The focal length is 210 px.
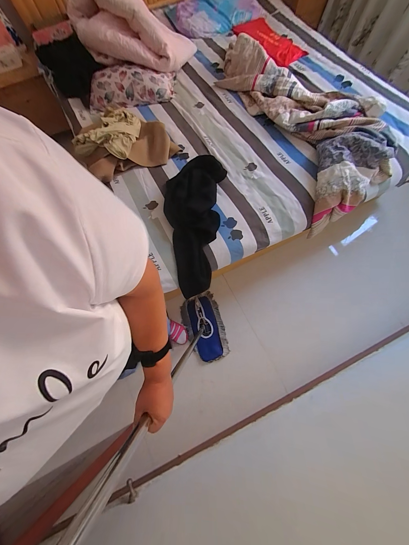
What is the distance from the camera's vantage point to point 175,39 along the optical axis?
137.0 centimetres

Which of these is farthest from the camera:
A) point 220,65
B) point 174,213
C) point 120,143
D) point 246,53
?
point 220,65

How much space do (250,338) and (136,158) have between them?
47.80 inches

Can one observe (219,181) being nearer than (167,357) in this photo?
No

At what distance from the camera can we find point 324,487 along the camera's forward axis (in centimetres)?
62.5

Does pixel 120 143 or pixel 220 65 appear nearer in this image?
pixel 120 143

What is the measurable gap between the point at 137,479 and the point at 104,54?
238.2 centimetres

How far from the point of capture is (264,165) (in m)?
1.082

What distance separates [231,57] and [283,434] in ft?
6.728

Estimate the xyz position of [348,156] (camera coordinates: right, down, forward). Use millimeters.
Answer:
(648, -524, 930)

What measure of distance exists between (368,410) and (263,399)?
0.488 metres

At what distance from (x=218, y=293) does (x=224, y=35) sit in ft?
6.290

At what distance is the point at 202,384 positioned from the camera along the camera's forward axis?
1.232 meters

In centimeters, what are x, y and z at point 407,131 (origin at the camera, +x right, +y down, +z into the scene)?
(105.2, -72.9, 107.2)

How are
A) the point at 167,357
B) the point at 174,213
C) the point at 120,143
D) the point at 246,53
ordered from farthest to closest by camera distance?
the point at 246,53 > the point at 120,143 > the point at 174,213 > the point at 167,357

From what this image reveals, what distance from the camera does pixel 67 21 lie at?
131.9cm

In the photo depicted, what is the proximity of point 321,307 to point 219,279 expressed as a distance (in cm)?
74.2

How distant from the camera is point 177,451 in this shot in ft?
3.684

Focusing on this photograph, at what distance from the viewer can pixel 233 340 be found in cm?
127.4

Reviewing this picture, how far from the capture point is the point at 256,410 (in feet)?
3.802

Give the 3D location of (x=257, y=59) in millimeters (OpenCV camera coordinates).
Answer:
(308, -1235, 1188)

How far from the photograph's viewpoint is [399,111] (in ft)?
3.701

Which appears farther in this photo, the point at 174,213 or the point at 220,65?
the point at 220,65
